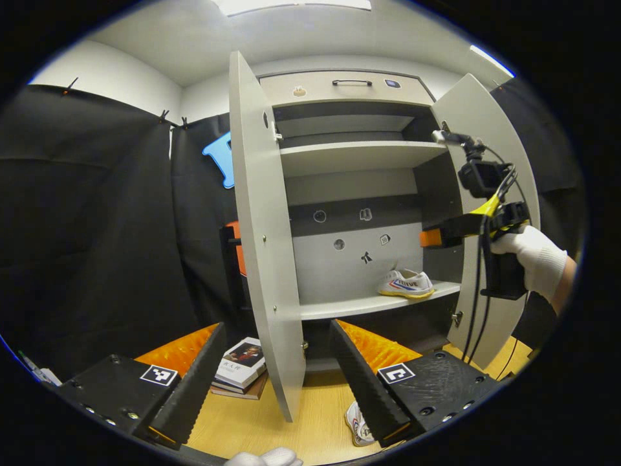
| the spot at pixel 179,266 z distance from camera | 82.9 cm |
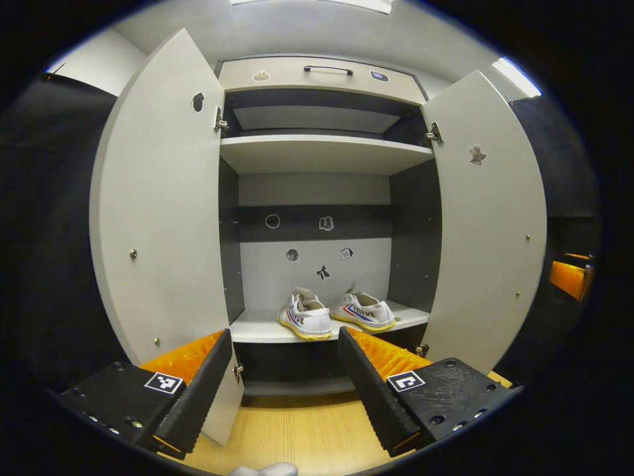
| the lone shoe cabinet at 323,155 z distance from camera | 45.5 cm |
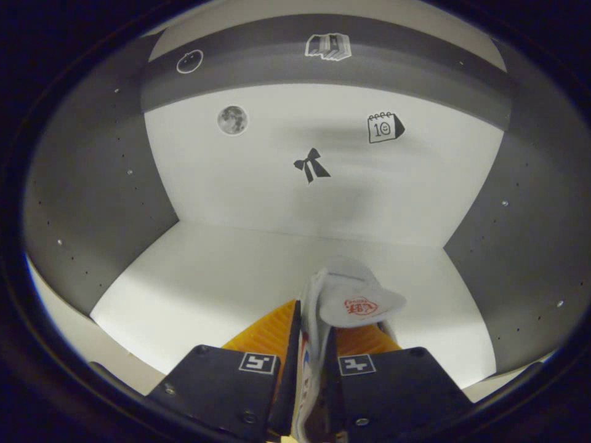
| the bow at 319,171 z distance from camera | 23.0 cm |
